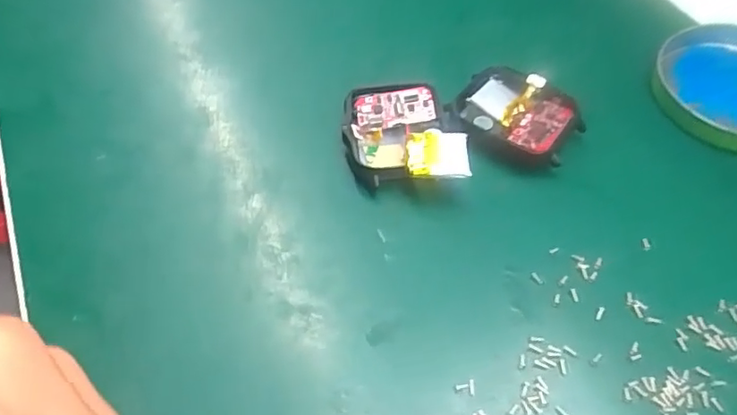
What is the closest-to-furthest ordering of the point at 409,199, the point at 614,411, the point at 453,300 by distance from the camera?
the point at 614,411, the point at 453,300, the point at 409,199

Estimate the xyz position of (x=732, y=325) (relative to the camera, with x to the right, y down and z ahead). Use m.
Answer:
(0.113, 0.037, 0.185)

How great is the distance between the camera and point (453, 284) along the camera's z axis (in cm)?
19.5

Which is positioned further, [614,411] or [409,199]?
[409,199]

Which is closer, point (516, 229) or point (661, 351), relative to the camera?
point (661, 351)

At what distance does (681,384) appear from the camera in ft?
0.57

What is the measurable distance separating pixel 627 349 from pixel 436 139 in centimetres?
9.2

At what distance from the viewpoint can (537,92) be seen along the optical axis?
0.23 m

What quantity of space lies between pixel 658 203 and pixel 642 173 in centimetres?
1.4

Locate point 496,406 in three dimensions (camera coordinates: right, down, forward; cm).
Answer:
(3.7, 5.7, 17.1)

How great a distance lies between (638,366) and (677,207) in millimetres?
69

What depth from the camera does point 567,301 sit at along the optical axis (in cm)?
19.0

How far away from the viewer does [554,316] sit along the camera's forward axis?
0.19 meters

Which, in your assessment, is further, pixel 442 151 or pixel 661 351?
pixel 442 151

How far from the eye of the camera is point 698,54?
259 mm

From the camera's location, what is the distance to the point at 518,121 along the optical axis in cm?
22.5

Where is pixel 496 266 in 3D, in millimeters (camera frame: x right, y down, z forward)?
(43, 20, 198)

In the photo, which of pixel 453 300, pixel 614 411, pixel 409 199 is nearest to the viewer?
pixel 614 411

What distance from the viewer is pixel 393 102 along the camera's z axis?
0.751 ft

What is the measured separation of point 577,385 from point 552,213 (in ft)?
0.20

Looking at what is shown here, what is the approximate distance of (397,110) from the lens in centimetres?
22.9

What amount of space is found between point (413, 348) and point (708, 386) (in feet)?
0.28
